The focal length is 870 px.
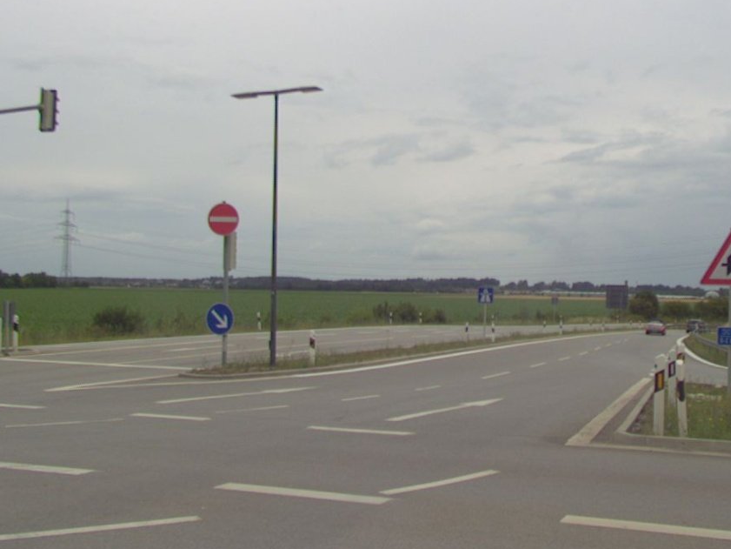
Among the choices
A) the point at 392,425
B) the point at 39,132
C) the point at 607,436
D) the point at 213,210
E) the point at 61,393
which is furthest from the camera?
the point at 39,132

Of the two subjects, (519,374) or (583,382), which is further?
(519,374)

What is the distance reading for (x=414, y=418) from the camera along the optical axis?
42.9 feet

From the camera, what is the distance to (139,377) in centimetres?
2109

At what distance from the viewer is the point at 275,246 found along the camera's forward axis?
2274 centimetres

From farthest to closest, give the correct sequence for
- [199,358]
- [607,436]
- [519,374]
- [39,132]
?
[199,358] → [519,374] → [39,132] → [607,436]

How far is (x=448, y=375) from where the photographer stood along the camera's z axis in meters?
23.7

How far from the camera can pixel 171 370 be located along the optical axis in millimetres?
23540

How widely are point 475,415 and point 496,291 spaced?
31.8m

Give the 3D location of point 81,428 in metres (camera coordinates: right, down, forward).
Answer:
(-3.60, 1.92, 11.29)

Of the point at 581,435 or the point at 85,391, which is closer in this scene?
the point at 581,435

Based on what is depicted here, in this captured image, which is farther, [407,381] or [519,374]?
[519,374]

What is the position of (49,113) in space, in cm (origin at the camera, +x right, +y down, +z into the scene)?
(-780, -387, 2214)

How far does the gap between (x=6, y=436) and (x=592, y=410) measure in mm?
9029

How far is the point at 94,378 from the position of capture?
2044 centimetres

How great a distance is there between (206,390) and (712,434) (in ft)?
33.8

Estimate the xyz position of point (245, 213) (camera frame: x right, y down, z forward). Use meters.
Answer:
(-2.79, -1.37, 20.60)

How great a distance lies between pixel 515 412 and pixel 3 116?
1526 centimetres

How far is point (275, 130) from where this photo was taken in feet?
74.7

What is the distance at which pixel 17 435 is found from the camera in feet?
35.1

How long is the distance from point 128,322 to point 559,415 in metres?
33.4

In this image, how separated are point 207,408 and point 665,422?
7.13 m

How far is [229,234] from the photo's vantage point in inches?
810
